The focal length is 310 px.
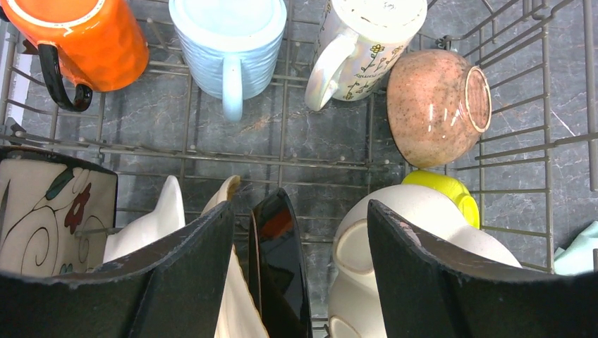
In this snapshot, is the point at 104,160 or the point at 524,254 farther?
the point at 524,254

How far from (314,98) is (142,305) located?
24.8 centimetres

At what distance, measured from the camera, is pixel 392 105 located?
298mm

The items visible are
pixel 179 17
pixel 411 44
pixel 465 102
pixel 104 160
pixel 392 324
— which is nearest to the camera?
pixel 392 324

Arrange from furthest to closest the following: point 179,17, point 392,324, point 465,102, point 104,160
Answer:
point 104,160
point 465,102
point 179,17
point 392,324

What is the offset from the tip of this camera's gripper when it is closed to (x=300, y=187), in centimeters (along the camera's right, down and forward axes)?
(-0.2, 0.4, 23.9)

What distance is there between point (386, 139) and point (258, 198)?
0.609ft

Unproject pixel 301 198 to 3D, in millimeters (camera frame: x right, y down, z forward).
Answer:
(-3, 37, 388)

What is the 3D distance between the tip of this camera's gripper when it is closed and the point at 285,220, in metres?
0.052

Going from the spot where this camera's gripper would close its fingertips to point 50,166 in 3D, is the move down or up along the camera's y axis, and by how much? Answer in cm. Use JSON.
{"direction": "up", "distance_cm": 2.0}

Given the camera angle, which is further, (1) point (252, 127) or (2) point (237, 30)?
(1) point (252, 127)

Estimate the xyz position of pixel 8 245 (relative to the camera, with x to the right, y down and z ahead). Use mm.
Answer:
(-142, 36, 145)

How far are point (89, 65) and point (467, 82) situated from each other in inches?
13.52

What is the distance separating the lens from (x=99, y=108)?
350mm

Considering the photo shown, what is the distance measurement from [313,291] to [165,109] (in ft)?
0.952

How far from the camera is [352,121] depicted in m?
0.406

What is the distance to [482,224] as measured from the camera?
1.385 ft

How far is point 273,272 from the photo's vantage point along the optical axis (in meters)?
0.179

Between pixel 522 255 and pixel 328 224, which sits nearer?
pixel 328 224

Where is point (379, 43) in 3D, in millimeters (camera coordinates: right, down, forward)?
(63, -106, 254)

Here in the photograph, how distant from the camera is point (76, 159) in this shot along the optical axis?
0.638ft

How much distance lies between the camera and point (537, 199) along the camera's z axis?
447mm

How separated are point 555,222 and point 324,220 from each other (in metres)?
0.354

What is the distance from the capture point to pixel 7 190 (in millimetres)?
133

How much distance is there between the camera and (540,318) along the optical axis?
0.149 feet

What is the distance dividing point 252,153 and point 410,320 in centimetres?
31.4

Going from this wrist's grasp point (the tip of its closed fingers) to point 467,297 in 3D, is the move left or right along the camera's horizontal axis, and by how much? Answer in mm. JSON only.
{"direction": "right", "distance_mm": 34}
